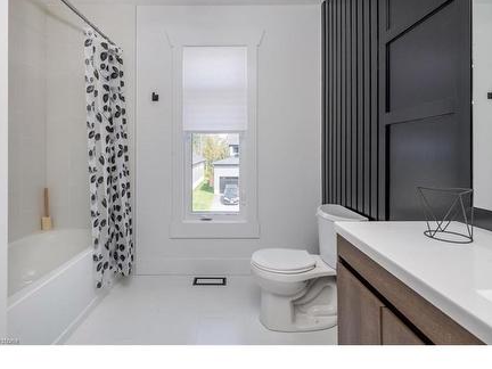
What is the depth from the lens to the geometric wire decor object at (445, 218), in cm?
112.3
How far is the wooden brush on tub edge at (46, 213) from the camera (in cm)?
248.8
